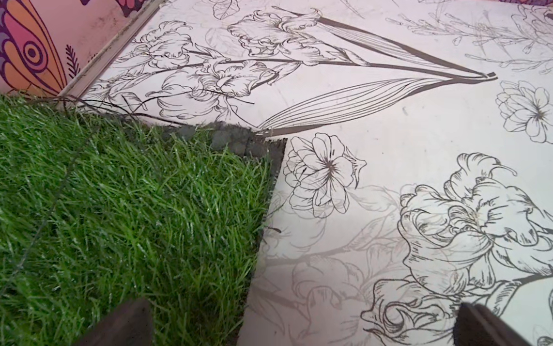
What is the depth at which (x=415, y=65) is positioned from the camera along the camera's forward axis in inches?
10.86

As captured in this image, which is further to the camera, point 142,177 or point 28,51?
point 28,51

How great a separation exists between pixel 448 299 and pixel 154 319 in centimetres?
14.4

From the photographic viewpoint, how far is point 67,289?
6.33 inches

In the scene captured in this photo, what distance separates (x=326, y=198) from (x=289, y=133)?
5.8 cm

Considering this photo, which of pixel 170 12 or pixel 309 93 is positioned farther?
pixel 170 12

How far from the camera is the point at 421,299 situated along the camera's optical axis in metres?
0.174

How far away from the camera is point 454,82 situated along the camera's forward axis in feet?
0.854

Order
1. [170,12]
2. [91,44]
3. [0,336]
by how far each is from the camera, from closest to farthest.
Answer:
1. [0,336]
2. [170,12]
3. [91,44]

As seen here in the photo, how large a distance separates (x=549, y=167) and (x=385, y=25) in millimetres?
188

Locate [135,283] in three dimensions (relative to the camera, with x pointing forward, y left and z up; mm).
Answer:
(158, 62, -45)

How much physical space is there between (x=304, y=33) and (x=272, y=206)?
7.21 inches

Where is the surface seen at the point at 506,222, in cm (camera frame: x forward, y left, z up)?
(19.2, -14.1, -2.8)

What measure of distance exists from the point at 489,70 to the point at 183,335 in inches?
11.65

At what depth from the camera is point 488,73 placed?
0.264 meters

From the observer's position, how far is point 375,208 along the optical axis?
0.673 feet

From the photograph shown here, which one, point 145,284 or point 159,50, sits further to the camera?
point 159,50

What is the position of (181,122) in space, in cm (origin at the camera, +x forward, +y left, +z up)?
(25.8, 7.2, 3.8)

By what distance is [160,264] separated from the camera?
6.35 inches

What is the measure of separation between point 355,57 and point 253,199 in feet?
0.588

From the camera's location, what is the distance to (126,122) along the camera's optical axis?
21.9cm

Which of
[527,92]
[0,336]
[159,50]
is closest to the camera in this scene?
[0,336]

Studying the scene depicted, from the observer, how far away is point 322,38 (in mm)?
306
